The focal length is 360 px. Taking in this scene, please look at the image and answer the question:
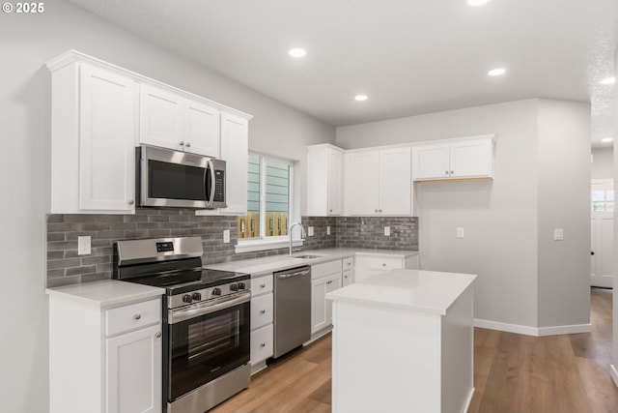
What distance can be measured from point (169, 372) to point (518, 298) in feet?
12.9

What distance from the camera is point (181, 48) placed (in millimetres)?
3031

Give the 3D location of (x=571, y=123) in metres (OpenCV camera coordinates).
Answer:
(3.13, -0.99, 4.33)

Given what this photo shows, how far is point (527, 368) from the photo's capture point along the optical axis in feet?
10.8

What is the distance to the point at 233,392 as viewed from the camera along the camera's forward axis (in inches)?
108

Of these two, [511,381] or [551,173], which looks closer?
[511,381]

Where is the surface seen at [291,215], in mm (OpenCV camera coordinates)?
(-236, 115, 4809)

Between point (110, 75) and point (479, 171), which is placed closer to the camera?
point (110, 75)

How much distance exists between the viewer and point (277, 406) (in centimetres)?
264

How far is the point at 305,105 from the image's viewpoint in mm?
4590

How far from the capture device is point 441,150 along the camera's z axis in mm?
4504

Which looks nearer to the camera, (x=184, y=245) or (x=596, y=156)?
(x=184, y=245)

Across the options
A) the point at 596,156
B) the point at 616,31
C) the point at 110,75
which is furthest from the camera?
the point at 596,156

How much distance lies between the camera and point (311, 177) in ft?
16.1

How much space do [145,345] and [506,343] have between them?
3.65m

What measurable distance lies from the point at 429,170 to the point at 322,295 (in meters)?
2.05

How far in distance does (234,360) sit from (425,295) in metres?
1.54

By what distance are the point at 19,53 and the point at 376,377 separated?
282 centimetres

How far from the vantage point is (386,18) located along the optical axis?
2559mm

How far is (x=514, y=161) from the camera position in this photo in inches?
172

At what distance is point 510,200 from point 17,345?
4.80 m

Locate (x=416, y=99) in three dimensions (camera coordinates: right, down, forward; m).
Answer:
(1.28, -1.27, 4.32)

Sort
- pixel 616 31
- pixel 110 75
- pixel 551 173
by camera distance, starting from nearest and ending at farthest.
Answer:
pixel 110 75
pixel 616 31
pixel 551 173
